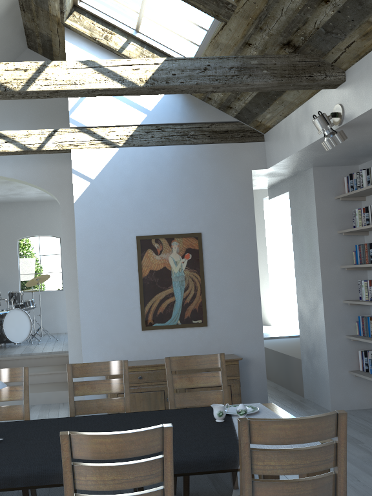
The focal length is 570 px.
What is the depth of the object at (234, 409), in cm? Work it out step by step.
Edge pixels: (226, 410), (258, 410)
Actual size ≈ 20.4 cm
Size in pixels = 258 - 226 = 32 px
Depth = focal length × actual size / size in pixels = 570 × 20.4 / 32 = 363.4 cm
